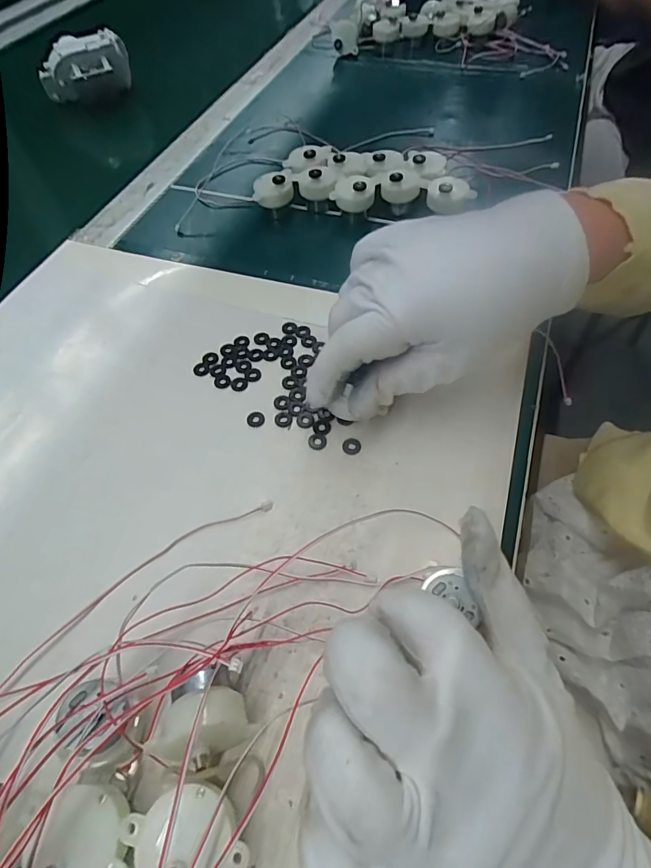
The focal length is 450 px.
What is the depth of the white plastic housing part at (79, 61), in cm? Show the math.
Edges: (38, 72), (131, 72)
Physical size ≈ 10.3 cm
Size in pixels = 131 - 38 = 93 px
Distance = focal length × physical size / size in pixels = 450 × 10.3 / 93 = 49.8 cm
